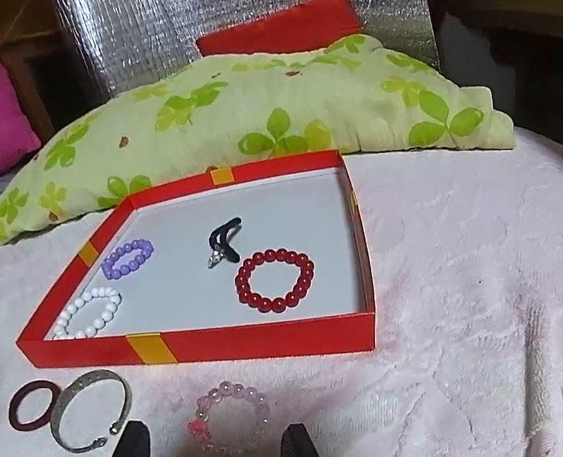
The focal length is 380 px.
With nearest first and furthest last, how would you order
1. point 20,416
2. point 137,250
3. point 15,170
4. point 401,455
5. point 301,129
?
point 401,455 → point 20,416 → point 137,250 → point 301,129 → point 15,170

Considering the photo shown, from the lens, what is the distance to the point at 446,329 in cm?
21.7

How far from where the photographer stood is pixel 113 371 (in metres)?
0.223

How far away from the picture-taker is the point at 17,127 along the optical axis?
0.751 meters

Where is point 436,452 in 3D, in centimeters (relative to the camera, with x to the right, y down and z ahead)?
(7.8, 9.8, 14.7)

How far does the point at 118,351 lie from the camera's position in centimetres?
22.5

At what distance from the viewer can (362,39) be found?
2.359 ft

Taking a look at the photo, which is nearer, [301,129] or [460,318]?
[460,318]

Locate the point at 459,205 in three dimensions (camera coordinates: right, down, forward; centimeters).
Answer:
(17.3, -3.2, 34.7)

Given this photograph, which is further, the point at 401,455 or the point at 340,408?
the point at 340,408

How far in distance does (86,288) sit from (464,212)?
365 millimetres

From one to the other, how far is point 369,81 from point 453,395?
410 millimetres

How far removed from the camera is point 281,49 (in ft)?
2.934

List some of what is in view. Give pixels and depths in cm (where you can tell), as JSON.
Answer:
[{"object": "pink bead bracelet", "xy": [229, 417]}, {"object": "purple bead bracelet", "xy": [129, 257]}, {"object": "dark red bead bracelet", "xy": [274, 280]}, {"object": "red shallow box", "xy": [267, 344], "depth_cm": 21.1}, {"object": "white bead bracelet", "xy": [87, 311]}, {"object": "maroon ring", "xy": [30, 404]}]

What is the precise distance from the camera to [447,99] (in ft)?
1.492

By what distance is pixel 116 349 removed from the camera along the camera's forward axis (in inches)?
8.77

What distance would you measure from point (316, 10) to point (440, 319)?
88.5 centimetres

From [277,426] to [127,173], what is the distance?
1.419 feet
